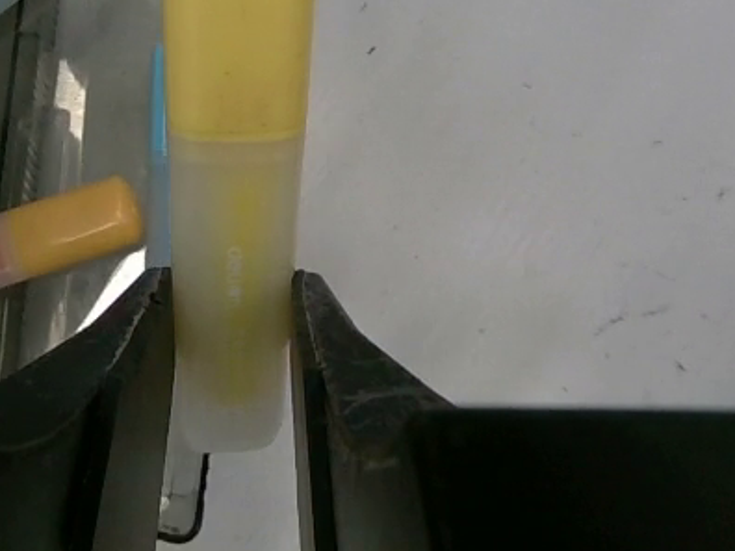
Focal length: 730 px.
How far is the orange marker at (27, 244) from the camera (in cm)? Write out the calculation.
Physical size ≈ 2.4 cm
Edges: (16, 208), (38, 277)
Apparent size = √((38 − 16)² + (277 − 208)²) = 72 px
Depth = focal length × physical size ÷ apparent size = 730 × 2.4 ÷ 72 = 24.3 cm
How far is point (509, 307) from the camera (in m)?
0.318
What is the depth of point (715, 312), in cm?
32.3
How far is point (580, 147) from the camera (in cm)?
33.2
